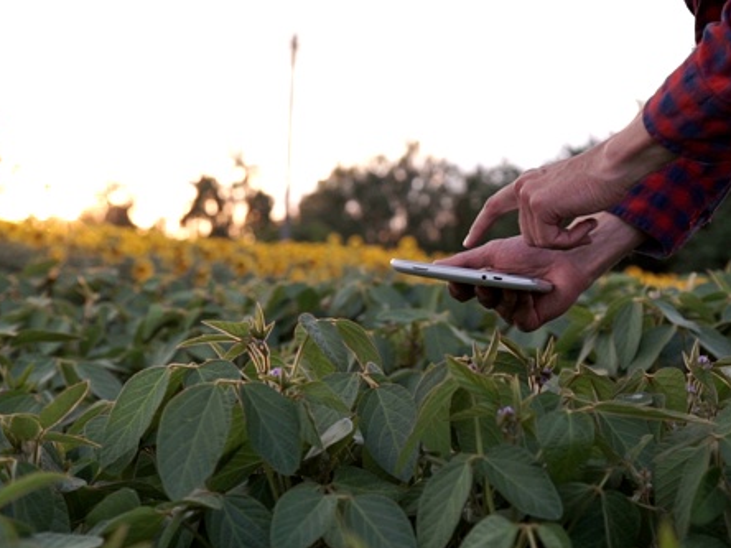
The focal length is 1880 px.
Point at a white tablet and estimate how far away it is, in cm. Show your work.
Position in the image: (471, 275)
Opposite edges: (391, 264), (554, 287)
Size in the image = √((554 - 391)² + (287 - 264)²) = 165 px
Actual size ≈ 17.5 cm
Depth = focal length × actual size / size in the image = 1880 × 17.5 / 165 = 199.4 cm
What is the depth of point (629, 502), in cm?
167.6
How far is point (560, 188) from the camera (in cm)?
187.1
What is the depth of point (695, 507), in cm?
162.3
